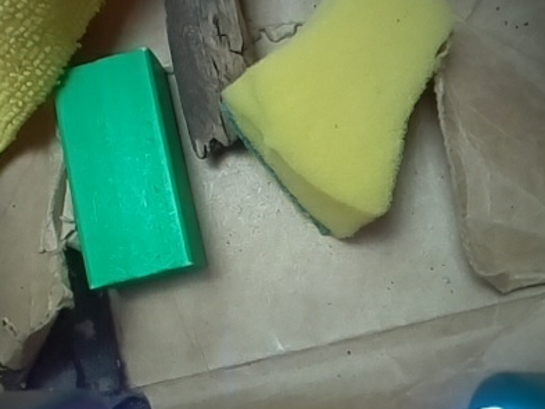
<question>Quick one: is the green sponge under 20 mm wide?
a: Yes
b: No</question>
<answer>b</answer>
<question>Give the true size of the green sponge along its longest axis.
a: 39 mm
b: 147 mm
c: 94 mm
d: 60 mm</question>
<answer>d</answer>
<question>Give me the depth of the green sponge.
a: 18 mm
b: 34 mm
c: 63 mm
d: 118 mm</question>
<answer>d</answer>
